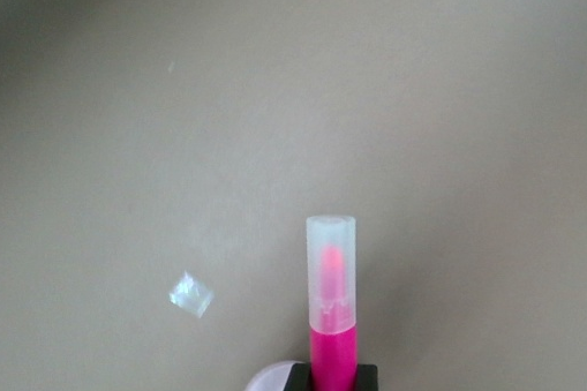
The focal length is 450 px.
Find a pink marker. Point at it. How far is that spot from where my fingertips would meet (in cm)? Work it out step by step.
Where the fingertips would meet: at (332, 390), depth ≈ 16.4 cm
Pink marker: at (330, 234), depth ≈ 13.4 cm
Forward = object depth - fingertip depth = 13.4 - 16.4 = -3.0 cm
Right of the fingertips ≈ 0.1 cm
Down from the fingertips ≈ -5.8 cm
Distance = √(forward² + right² + down²) = √((-3.0)² + 0.1² + (-5.8)²) = 6.5 cm
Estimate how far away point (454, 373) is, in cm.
40.7
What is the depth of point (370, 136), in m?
0.404
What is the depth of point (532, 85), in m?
0.433
